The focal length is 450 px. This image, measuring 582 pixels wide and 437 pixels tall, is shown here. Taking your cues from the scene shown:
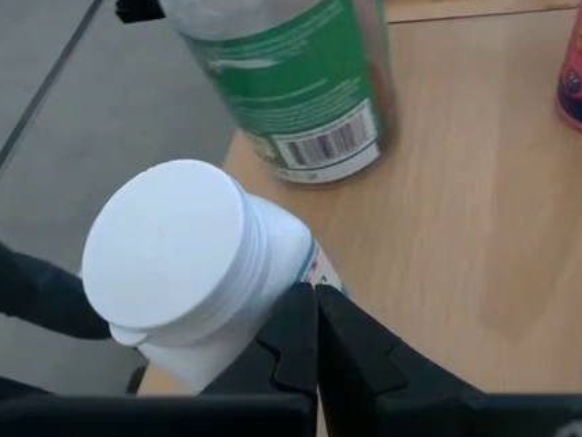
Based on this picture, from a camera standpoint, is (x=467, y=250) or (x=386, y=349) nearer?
(x=386, y=349)

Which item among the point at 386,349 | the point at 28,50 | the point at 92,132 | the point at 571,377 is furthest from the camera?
the point at 28,50

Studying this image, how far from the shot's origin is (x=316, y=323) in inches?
3.24

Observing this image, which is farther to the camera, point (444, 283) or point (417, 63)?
point (417, 63)

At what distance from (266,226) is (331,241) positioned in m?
0.070

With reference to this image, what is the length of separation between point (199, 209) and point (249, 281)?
19mm

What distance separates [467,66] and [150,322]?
0.165 meters

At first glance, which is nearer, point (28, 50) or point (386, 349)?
point (386, 349)

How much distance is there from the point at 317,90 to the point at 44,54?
2438 mm

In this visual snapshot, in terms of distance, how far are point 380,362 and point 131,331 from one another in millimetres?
55

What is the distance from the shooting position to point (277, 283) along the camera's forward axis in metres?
0.103

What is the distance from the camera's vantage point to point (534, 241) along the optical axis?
14.7 centimetres

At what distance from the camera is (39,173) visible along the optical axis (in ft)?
5.560

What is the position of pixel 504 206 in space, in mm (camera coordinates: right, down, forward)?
(74, -4, 156)

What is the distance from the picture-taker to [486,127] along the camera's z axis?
0.172m

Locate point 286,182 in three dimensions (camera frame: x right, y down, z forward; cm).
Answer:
(-0.2, -1.6, 19.1)

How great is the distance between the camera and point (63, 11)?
88.73 inches

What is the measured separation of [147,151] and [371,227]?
1.510 meters

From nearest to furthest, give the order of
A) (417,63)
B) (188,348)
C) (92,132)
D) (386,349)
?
(386,349)
(188,348)
(417,63)
(92,132)

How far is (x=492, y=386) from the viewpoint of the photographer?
13.2 cm

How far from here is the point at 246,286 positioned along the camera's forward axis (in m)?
0.095

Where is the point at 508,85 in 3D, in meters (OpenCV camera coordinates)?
(0.086, -0.052, 0.178)

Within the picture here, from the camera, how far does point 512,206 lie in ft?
0.508
